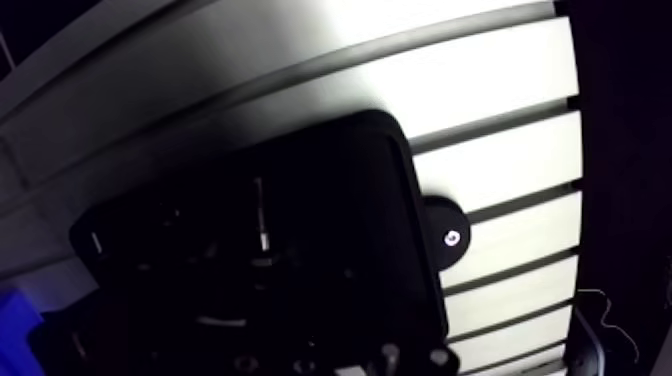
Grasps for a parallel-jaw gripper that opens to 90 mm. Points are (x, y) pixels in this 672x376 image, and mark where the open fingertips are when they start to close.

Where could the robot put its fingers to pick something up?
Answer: [[390, 235], [445, 205]]

